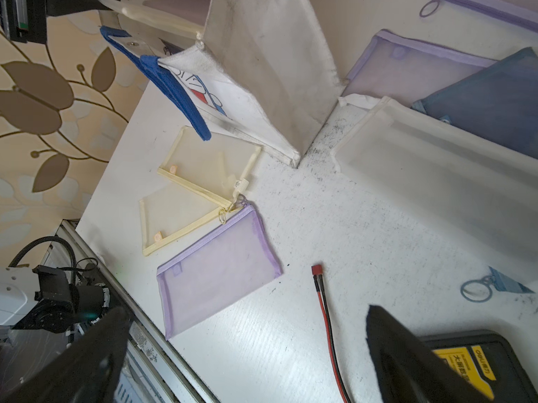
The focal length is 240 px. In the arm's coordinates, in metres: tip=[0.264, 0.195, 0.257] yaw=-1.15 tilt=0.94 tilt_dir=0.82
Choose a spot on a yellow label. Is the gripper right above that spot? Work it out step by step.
Yellow label: pixel (477, 349)
Going straight down, the gripper lands at: (336, 300)
Error right in the image ~ 0.120 m
Error up in the image ~ -0.034 m
Image right, in the arm's axes = (cos(yaw), sin(yaw)) = (cos(-1.15), sin(-1.15)) = (0.408, -0.913)
Image up, in the arm's axes = (-sin(yaw), cos(yaw)) = (0.913, 0.408)
Move = error right * image right + error up * image up = 0.120 * (0.408, -0.913) + (-0.034) * (0.913, 0.408) = (0.018, -0.123) m
New position = tip + move = (0.264, 0.195) + (0.018, -0.123) = (0.282, 0.072) m
Distance to move = sqrt(0.018**2 + (-0.123)**2) = 0.124 m
Lined up (within 0.02 m)? 0.124 >= 0.02, so no
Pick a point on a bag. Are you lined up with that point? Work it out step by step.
Bag: pixel (227, 264)
Going straight down, the gripper lands at: (336, 300)
Error right in the image ~ -0.161 m
Error up in the image ~ 0.046 m
Image right, in the arm's axes = (cos(yaw), sin(yaw)) = (cos(-1.15), sin(-1.15)) = (0.408, -0.913)
Image up, in the arm's axes = (-sin(yaw), cos(yaw)) = (0.913, 0.408)
Move = error right * image right + error up * image up = -0.161 * (0.408, -0.913) + 0.046 * (0.913, 0.408) = (-0.024, 0.166) m
New position = tip + move = (0.264, 0.195) + (-0.024, 0.166) = (0.240, 0.361) m
Distance to move = sqrt((-0.024)**2 + 0.166**2) = 0.168 m
Lined up (within 0.02 m)? 0.168 >= 0.02, so no
